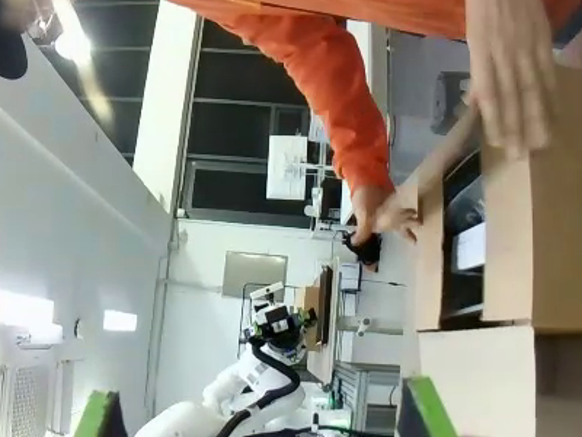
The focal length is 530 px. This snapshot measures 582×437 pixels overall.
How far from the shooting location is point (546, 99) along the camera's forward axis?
1.342 ft

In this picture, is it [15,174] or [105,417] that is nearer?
[105,417]

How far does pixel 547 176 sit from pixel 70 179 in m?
3.327

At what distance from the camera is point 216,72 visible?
18.317 feet

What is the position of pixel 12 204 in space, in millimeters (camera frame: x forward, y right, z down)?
(2562, -1495, -87)

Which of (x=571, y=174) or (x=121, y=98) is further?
(x=121, y=98)

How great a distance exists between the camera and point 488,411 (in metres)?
0.474

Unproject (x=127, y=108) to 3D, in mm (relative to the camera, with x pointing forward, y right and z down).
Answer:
(5175, -1671, -1150)

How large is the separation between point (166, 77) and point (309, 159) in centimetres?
174.3

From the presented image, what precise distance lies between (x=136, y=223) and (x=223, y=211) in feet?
3.455

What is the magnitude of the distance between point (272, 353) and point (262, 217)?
4.344m

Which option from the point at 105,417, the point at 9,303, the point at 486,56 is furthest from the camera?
the point at 9,303

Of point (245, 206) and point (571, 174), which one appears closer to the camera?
point (571, 174)

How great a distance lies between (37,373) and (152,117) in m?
3.136

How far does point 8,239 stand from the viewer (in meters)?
2.506

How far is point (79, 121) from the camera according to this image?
3.384 metres

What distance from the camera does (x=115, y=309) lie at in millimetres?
4164

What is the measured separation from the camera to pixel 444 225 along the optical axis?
26.22 inches

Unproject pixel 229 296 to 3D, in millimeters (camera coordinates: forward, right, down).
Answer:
(5330, -629, 798)

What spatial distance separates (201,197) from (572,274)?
17.008 feet

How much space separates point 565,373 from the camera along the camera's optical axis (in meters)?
0.490

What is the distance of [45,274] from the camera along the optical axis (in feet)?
9.684

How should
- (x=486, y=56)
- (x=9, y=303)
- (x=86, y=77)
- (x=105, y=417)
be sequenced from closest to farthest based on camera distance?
(x=105, y=417)
(x=486, y=56)
(x=9, y=303)
(x=86, y=77)
